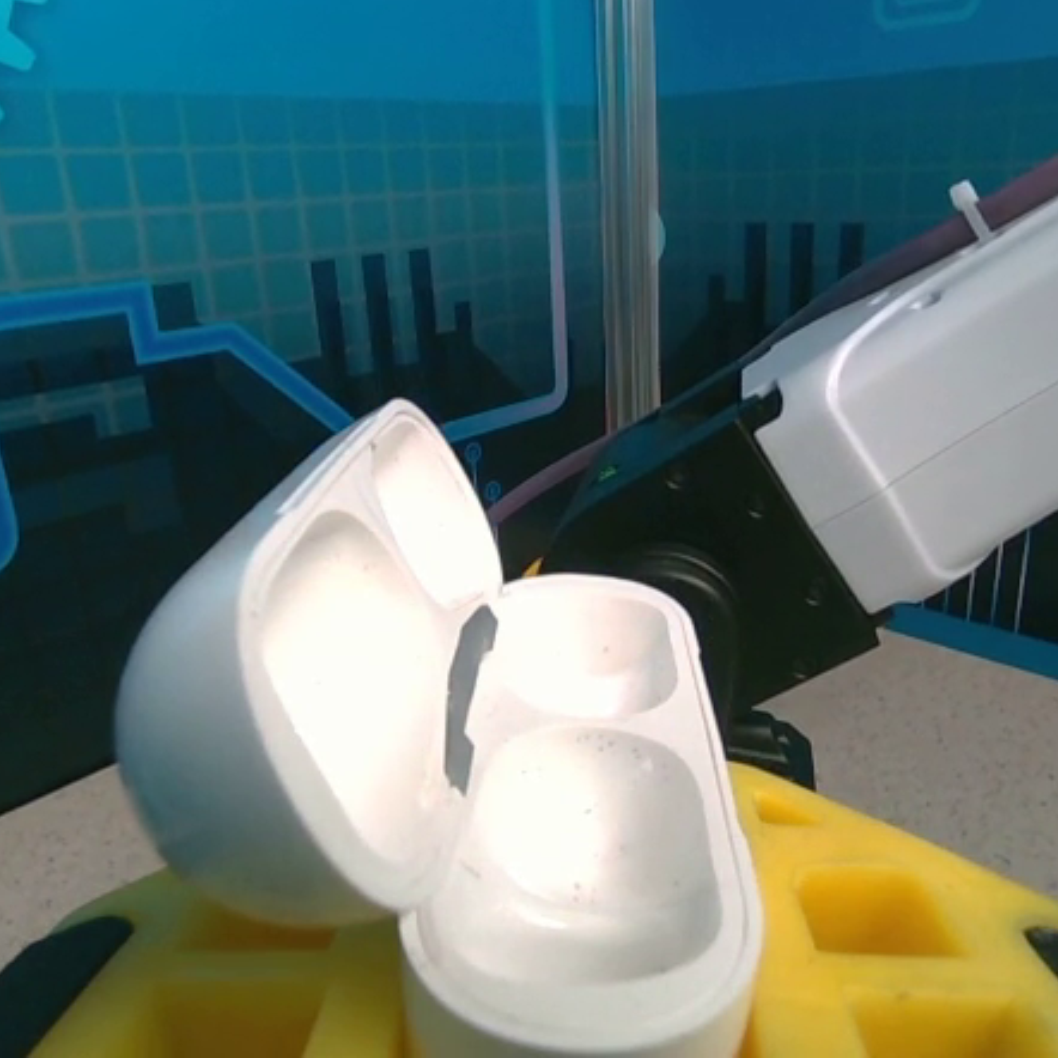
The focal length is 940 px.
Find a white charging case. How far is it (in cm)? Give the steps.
Pixel: (345, 757)
Edge pixels: (198, 566), (752, 983)
Size in pixels = √((752 - 198)² + (983 - 566)²) = 693 px
Physical size ≈ 4.0 cm
Depth = focal length × physical size / size in pixels = 940 × 4.0 / 693 = 5.4 cm
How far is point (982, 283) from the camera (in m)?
0.178
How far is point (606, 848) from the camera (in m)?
0.063
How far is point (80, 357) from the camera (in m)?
0.545
